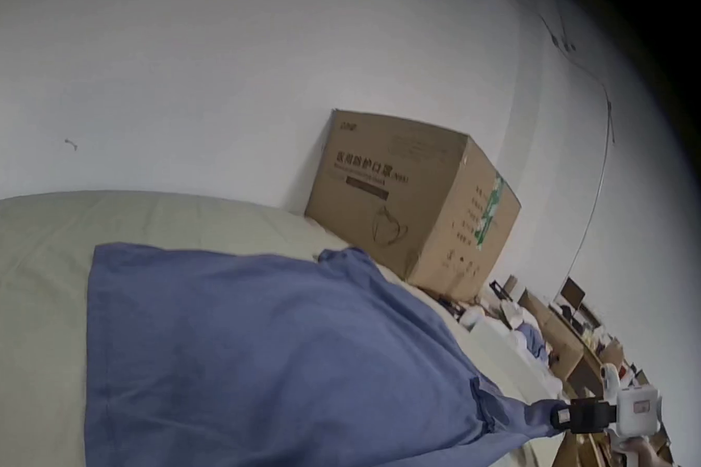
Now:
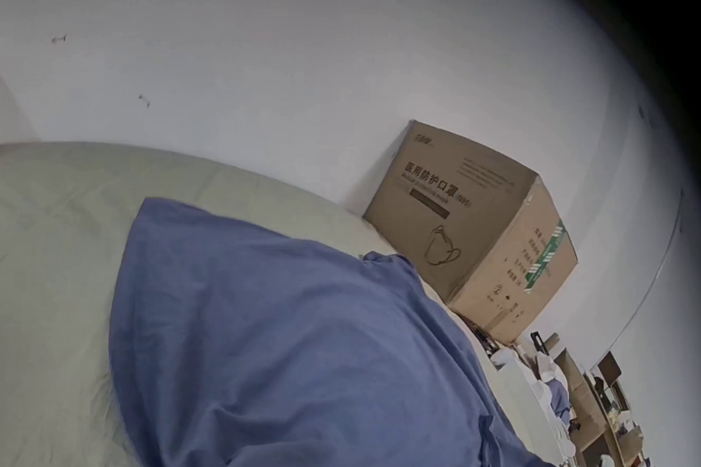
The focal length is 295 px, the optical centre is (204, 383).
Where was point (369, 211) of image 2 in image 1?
[310, 207]
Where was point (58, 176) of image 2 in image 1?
[0, 239]
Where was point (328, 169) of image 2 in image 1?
[262, 176]
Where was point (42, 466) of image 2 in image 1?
out of view
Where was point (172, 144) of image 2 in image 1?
[106, 183]
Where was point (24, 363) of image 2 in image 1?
[17, 457]
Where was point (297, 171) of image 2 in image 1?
[233, 185]
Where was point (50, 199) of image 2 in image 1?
out of view
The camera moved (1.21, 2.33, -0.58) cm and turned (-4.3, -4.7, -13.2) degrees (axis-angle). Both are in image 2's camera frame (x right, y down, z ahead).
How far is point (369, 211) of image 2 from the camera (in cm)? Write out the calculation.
Match in image 1: (310, 207)
Lens distortion: too large to triangulate
Depth ≈ 94.7 cm
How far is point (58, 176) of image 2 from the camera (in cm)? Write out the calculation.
Match in image 1: (0, 239)
Lens distortion: too large to triangulate
Depth ≈ 43.8 cm
